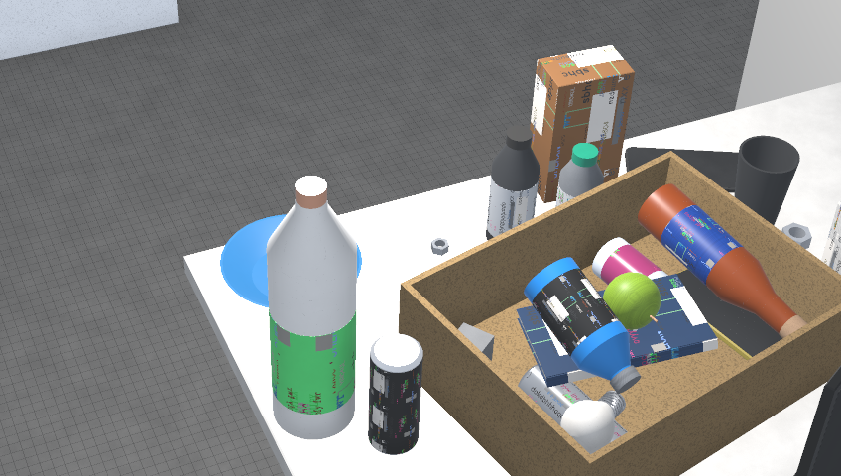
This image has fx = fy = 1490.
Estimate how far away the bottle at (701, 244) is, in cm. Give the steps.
True size ≈ 22.6 cm
Opposite edges: (649, 196), (795, 330)
Size in pixels = √((795 − 649)² + (330 − 196)²) = 198 px
Depth = focal length × true size ÷ size in pixels = 1490 × 22.6 ÷ 198 = 170.1 cm
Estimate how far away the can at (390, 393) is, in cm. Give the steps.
True size ≈ 5.1 cm
Opposite edges: (369, 393), (420, 395)
Size in pixels = √((420 − 369)² + (395 − 393)²) = 51 px
Depth = focal length × true size ÷ size in pixels = 1490 × 5.1 ÷ 51 = 149.0 cm
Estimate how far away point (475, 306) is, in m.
1.678
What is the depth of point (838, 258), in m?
1.653
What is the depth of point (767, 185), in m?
1.768
